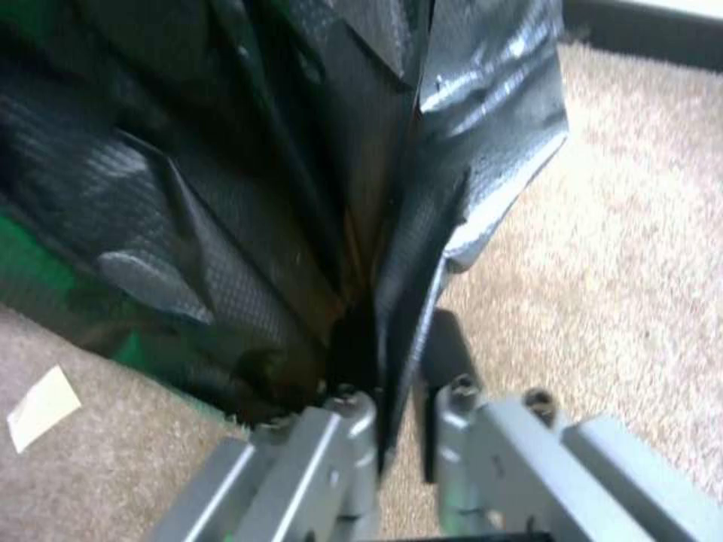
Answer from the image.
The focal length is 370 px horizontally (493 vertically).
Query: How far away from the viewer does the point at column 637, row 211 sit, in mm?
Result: 385
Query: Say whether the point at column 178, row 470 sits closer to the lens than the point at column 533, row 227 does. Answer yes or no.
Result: yes
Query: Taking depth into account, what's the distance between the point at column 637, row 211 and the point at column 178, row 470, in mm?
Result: 475
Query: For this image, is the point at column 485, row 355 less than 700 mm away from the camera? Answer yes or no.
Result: yes
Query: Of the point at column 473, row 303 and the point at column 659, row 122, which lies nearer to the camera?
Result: point at column 473, row 303
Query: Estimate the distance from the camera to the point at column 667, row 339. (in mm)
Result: 338
